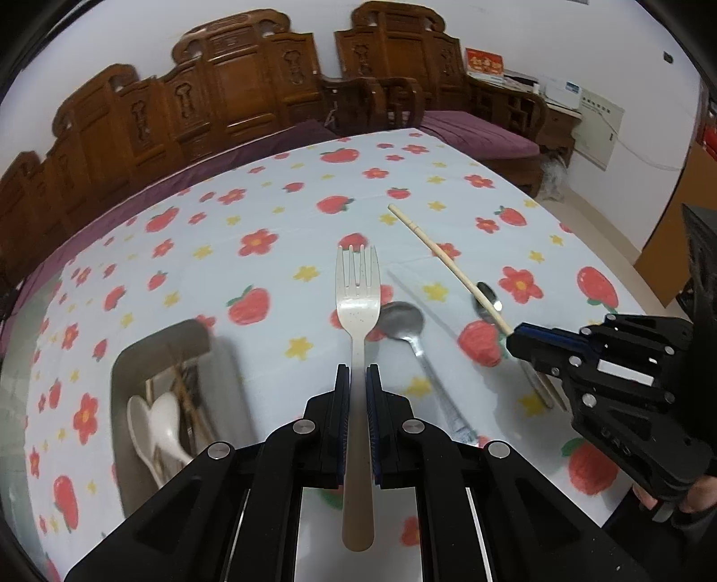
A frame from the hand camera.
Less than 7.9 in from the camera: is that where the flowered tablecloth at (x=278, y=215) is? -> no
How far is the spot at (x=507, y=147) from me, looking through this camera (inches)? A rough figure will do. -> 31
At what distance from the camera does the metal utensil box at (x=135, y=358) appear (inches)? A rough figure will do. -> 8
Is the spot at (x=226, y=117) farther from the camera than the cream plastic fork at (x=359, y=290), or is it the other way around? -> spot at (x=226, y=117)
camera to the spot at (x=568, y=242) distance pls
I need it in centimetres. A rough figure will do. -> 32
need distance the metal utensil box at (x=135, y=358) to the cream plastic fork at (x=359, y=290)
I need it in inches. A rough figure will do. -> 9
